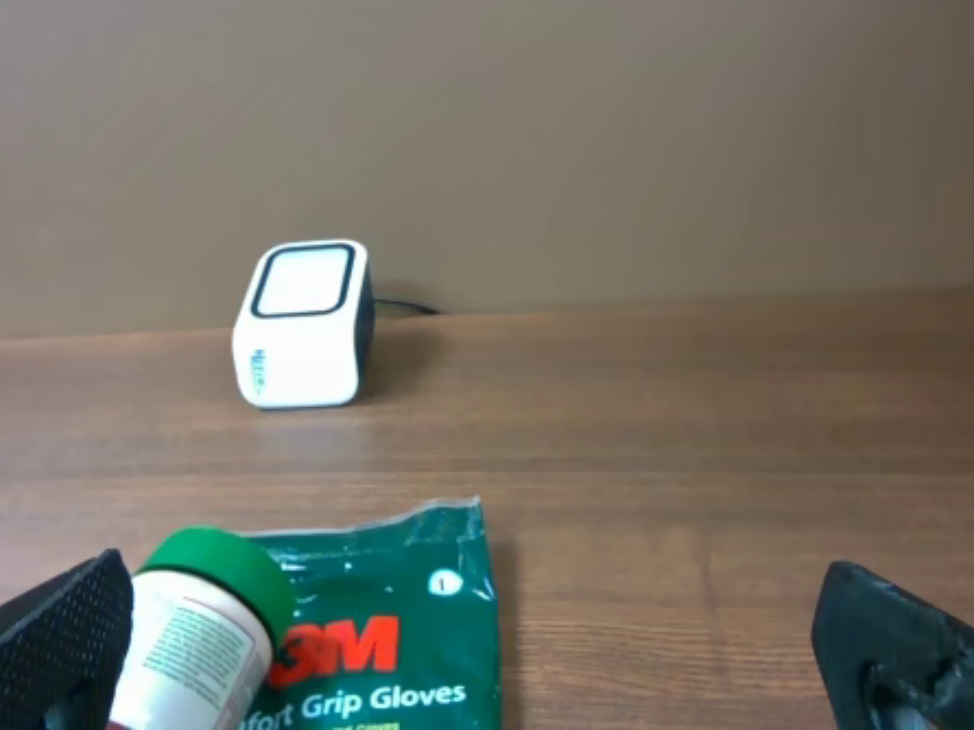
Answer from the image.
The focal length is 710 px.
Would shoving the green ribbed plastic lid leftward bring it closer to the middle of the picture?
no

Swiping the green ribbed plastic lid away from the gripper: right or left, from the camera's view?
left

